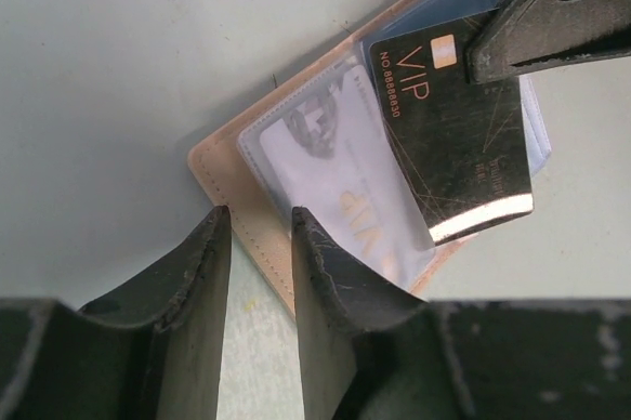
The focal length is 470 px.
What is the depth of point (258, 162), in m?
0.156
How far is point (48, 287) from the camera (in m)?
0.130
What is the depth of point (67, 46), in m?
0.132
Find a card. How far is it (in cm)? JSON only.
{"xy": [455, 119], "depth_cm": 17.4}
